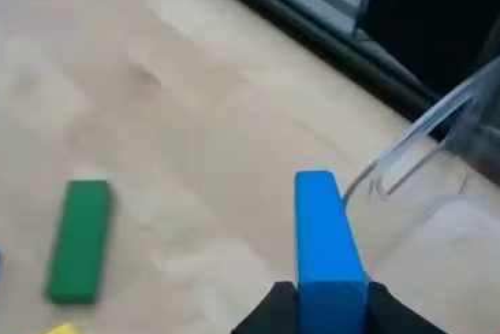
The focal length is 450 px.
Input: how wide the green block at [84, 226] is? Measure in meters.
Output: 0.027 m.
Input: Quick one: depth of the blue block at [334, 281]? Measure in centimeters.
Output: 9.2 cm.
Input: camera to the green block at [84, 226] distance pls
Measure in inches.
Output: 9.9 in.
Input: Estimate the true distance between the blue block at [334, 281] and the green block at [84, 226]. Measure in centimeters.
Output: 20.6 cm.
